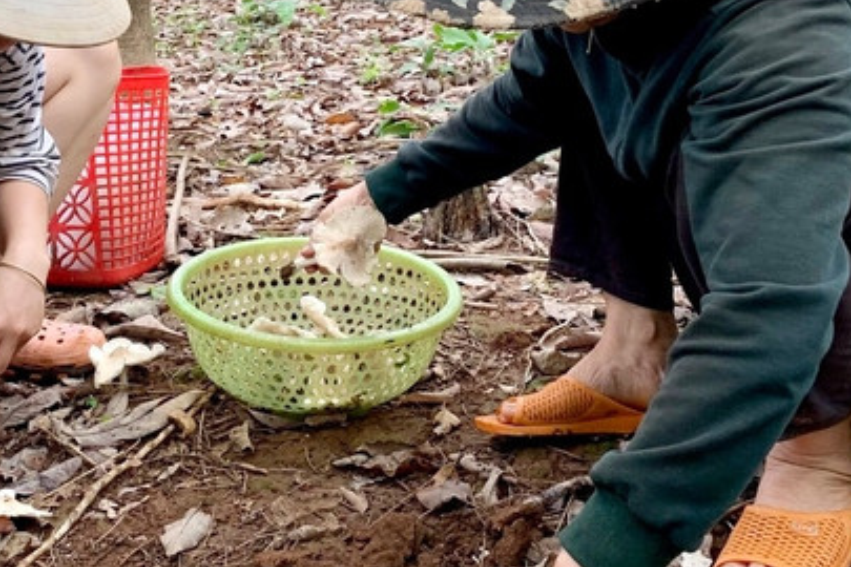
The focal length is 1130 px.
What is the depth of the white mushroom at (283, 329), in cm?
200.4
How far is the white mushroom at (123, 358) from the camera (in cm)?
216.6
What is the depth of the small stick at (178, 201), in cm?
289.1
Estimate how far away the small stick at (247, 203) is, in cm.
300.7
